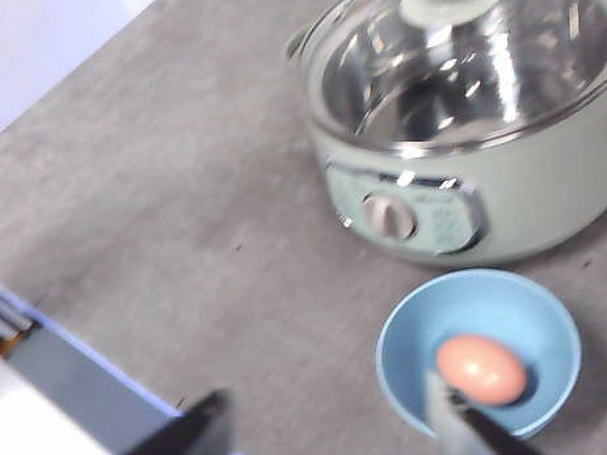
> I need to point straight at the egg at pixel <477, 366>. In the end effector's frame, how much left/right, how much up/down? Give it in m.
Right by 0.091 meters, then down by 0.110 meters
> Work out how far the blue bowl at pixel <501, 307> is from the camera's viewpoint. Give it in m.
0.404 meters
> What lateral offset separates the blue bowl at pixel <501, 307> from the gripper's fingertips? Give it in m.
Right by 0.114 meters
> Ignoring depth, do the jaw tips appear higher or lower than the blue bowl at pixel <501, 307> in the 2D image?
Lower
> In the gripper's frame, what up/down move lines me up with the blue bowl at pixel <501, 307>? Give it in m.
Down by 0.087 meters
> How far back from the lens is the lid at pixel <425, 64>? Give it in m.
0.512 meters
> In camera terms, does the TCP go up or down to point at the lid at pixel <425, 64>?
Up
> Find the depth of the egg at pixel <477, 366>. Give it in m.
0.374 meters
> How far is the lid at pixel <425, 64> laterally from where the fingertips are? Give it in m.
Right by 0.079 meters
